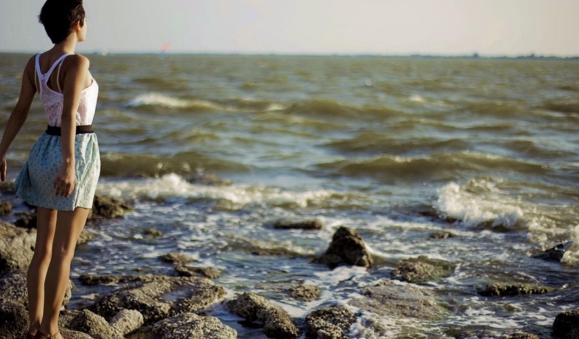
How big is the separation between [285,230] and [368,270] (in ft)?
6.37

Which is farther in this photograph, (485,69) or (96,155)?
(485,69)

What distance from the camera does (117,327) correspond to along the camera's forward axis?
468cm

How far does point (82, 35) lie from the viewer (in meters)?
3.25

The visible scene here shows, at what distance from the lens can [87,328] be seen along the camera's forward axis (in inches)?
171

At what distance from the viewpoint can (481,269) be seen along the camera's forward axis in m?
6.78

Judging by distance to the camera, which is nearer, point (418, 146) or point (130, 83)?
point (418, 146)

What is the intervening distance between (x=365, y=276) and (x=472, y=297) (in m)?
1.13

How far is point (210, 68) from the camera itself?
227ft

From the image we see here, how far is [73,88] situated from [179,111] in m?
21.2

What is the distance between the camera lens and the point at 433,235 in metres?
8.17

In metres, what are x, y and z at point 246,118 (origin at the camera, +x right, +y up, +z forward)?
(-1.52, 1.80, 21.61)

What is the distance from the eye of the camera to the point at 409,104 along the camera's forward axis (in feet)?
88.3

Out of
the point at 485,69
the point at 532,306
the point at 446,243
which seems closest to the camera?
the point at 532,306

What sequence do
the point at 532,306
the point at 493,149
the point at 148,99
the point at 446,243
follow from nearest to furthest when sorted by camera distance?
the point at 532,306 → the point at 446,243 → the point at 493,149 → the point at 148,99

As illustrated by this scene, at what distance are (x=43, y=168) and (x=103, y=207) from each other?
587cm

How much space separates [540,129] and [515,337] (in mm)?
16552

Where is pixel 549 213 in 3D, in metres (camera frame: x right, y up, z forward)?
(3.93, -0.66, 9.30)

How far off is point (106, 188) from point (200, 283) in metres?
5.63

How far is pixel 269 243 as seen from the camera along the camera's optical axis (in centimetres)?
770

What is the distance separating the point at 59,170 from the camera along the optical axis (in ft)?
10.4

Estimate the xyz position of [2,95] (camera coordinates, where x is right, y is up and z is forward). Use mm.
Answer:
(-12693, 3264, 27172)

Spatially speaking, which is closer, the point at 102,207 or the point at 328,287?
the point at 328,287
